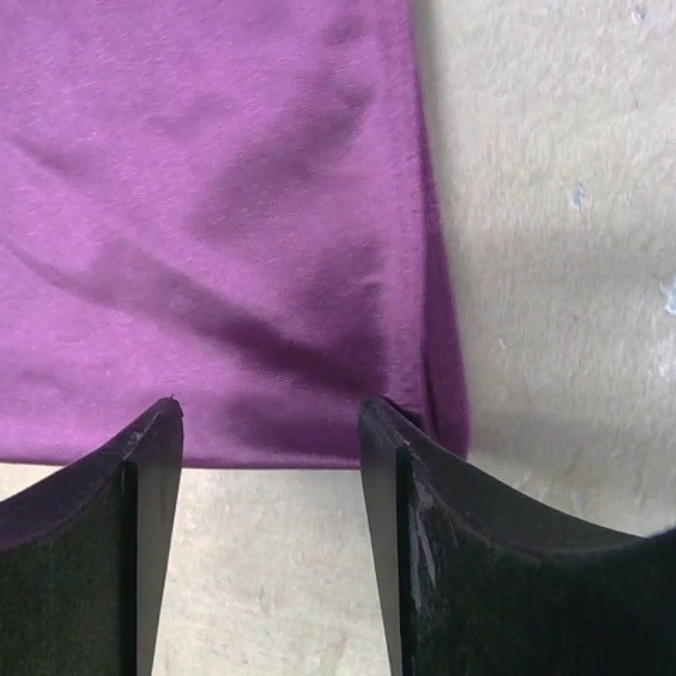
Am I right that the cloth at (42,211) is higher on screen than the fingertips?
Yes.
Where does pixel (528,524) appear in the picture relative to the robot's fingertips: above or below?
Below.
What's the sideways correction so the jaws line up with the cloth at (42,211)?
Left: 64 millimetres.
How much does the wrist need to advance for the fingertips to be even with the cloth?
About 55 millimetres.
